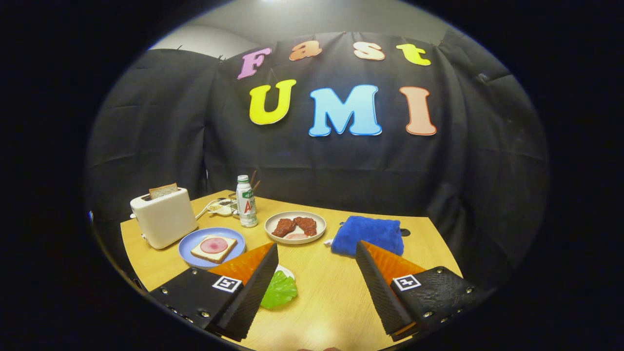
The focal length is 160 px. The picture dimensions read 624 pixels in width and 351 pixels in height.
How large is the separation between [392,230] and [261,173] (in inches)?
28.37

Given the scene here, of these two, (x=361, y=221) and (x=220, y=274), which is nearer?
(x=220, y=274)

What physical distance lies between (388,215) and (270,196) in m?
0.630

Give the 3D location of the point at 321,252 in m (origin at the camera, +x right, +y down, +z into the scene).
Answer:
(0.013, 0.232, 0.382)

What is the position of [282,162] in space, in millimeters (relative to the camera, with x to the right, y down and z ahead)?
(-173, -93, 793)

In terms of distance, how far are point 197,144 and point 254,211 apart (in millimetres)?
857

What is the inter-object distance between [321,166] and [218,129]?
766 millimetres

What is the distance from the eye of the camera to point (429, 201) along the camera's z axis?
2.018ft

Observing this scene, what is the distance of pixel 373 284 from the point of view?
77 millimetres

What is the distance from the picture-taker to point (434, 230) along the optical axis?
16.10 inches

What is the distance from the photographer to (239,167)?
87.5cm

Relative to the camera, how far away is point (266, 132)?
795 mm

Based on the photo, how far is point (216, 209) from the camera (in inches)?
22.83

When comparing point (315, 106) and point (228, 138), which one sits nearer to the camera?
point (315, 106)

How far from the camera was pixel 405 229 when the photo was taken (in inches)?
17.86

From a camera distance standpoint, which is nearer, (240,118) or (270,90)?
(270,90)

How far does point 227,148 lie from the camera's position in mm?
872
